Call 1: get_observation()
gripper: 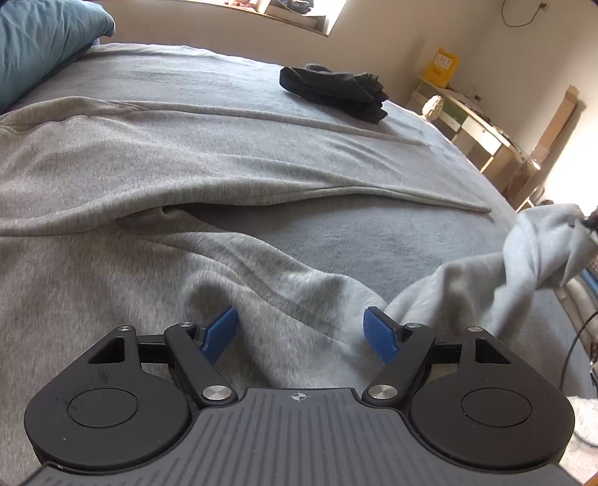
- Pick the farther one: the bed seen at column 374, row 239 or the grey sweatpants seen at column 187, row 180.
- the bed
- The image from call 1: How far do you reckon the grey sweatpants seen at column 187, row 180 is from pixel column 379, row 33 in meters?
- around 1.645 metres
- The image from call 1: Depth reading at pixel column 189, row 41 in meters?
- around 0.975 metres
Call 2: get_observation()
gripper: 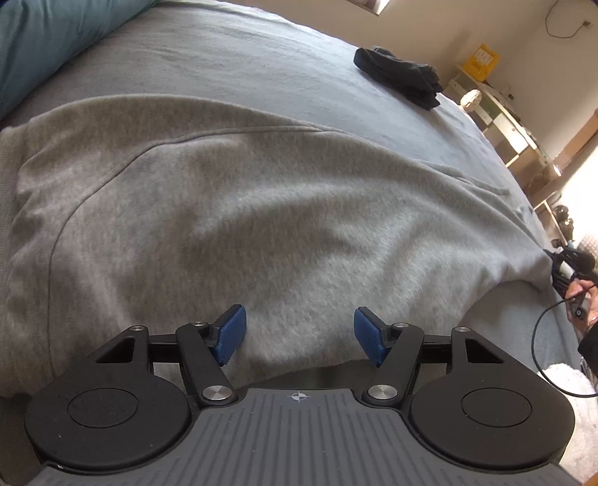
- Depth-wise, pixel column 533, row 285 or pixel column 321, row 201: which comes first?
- pixel column 321, row 201
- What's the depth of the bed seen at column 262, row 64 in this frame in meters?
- around 0.350 metres
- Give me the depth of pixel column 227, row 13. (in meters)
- around 0.459 metres
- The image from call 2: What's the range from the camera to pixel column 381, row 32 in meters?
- around 1.180 metres
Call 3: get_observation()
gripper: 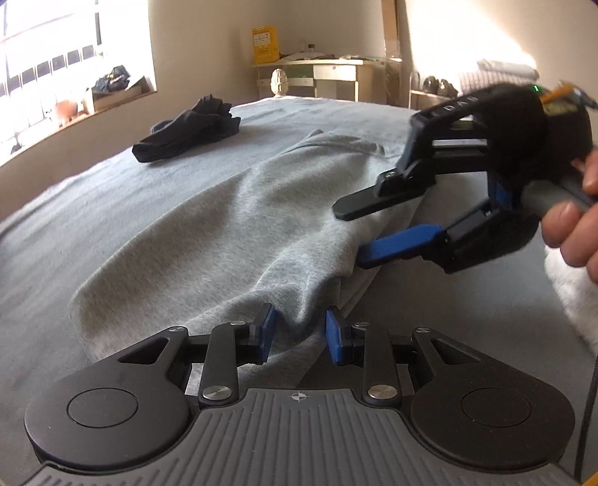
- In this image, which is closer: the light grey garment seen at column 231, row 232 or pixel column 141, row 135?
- the light grey garment seen at column 231, row 232
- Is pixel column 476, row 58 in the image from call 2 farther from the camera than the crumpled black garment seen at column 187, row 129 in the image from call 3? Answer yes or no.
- yes
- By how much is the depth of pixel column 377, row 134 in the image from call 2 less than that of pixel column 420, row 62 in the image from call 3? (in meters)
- 1.075 metres
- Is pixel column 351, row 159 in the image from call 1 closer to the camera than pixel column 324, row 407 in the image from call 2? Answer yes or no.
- no
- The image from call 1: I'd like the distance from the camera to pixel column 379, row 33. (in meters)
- around 1.223 metres
